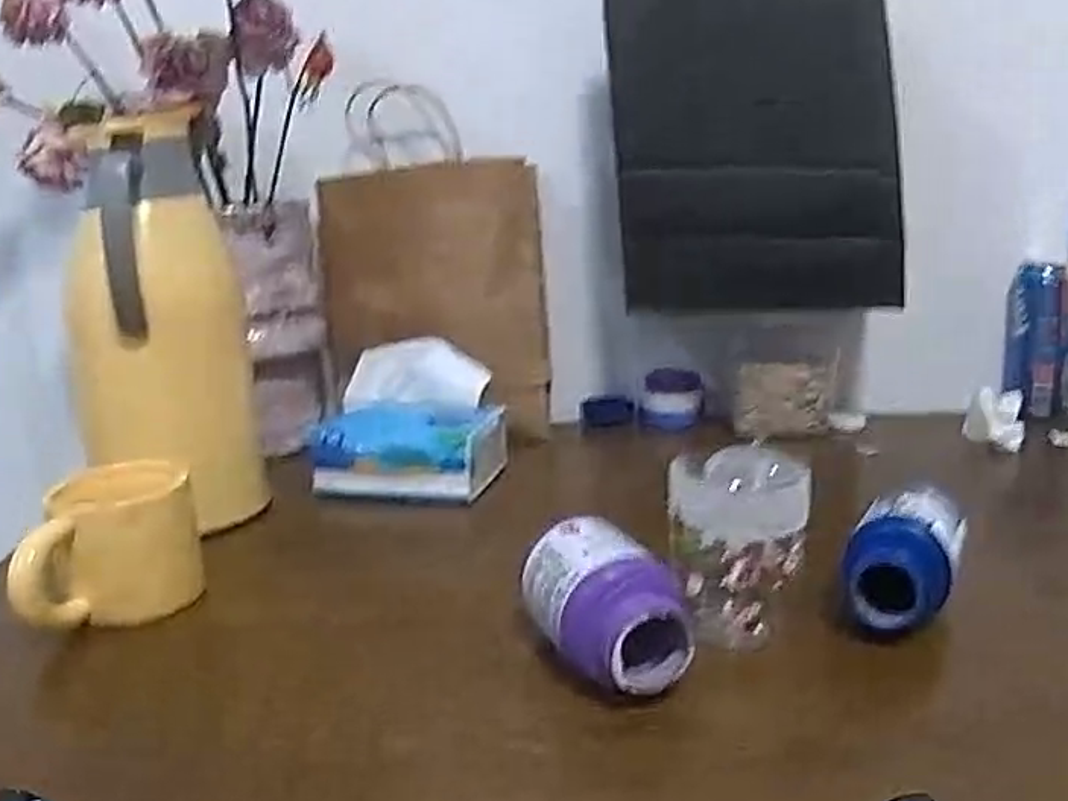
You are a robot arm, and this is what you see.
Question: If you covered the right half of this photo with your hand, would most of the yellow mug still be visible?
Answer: Yes.

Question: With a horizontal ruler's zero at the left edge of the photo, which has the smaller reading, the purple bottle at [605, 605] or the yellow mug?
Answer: The yellow mug.

